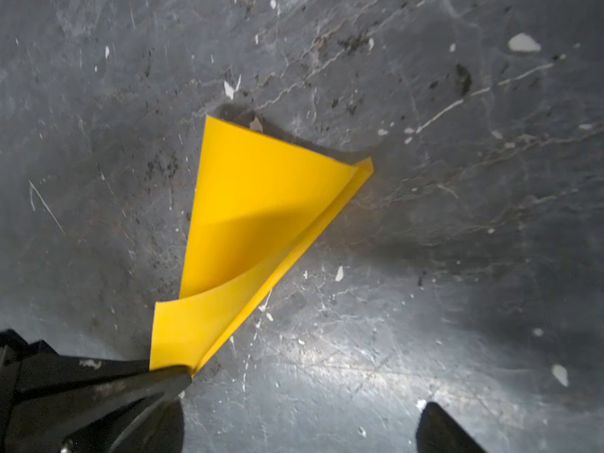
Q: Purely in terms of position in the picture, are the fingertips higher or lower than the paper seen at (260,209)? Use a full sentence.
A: The fingertips are lower in the picture.
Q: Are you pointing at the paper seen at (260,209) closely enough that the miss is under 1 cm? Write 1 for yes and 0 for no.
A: 0
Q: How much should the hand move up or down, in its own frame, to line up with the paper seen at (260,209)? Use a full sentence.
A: The up/down offset of the paper seen at (260,209) from the tool axis, in the gripper's frame, is 2.8 cm up.
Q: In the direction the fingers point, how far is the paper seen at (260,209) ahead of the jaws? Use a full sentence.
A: For the fingertips to be even with the paper seen at (260,209), the arm must advance 8.7 cm.
